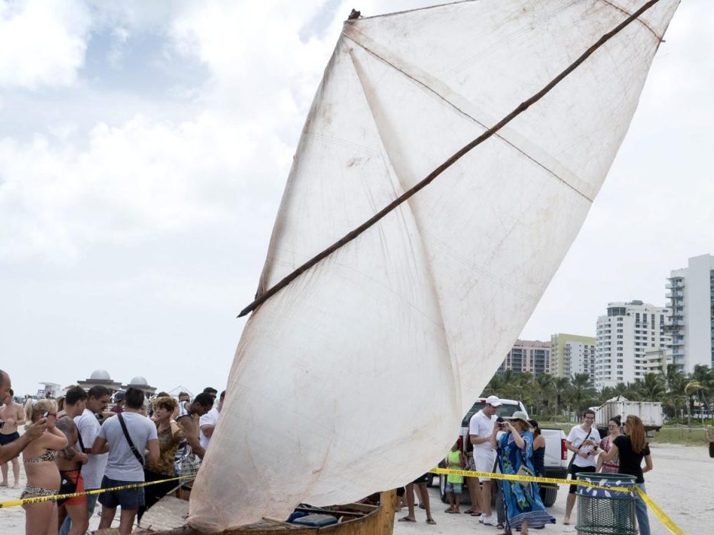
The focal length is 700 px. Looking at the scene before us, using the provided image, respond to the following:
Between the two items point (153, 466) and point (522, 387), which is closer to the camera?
point (153, 466)

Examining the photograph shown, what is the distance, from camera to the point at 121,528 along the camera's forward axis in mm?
6094

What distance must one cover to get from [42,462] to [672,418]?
7988 centimetres

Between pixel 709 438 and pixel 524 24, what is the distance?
29.4 feet

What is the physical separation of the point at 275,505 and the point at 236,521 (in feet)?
1.13

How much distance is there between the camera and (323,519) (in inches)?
315

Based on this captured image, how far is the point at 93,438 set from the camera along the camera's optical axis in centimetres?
731

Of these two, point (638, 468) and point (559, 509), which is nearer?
point (638, 468)

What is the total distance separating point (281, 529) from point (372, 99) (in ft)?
12.8

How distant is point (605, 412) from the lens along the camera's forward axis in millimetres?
53577

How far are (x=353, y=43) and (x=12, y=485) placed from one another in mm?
13137

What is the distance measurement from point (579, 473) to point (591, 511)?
2.04 m

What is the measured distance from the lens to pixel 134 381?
21.6 metres

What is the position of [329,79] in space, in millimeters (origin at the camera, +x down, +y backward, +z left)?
(-1681, -6409, 255)

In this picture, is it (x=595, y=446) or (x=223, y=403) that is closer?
(x=223, y=403)

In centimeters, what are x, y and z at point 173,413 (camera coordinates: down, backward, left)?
(177, -831, 222)

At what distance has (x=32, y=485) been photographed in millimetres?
5994

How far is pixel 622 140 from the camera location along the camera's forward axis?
7030 mm

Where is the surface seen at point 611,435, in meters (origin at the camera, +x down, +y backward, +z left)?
(3.21, -13.55, -4.81)

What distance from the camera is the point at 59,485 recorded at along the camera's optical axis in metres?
6.23

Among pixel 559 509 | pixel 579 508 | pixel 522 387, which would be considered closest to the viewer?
pixel 579 508

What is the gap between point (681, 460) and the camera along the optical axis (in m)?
31.6

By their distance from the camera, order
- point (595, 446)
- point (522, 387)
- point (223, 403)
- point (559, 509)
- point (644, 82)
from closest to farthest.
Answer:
point (223, 403), point (644, 82), point (595, 446), point (559, 509), point (522, 387)
